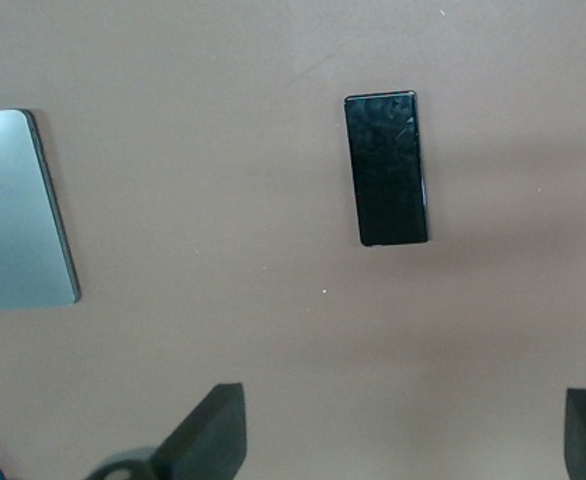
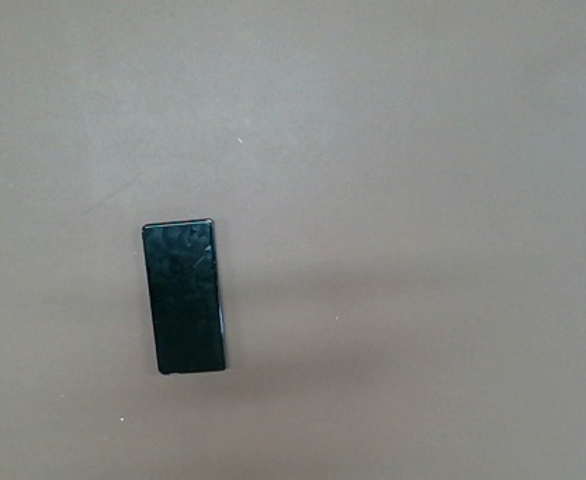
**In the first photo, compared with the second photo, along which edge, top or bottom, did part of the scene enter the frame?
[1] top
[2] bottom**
2

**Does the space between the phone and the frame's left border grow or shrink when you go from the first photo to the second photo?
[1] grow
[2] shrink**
2

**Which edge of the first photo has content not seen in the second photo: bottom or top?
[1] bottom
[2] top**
1

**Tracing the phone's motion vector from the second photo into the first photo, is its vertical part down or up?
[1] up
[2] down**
1

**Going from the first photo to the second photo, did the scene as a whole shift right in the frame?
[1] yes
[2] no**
2

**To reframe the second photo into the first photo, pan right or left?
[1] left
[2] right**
1

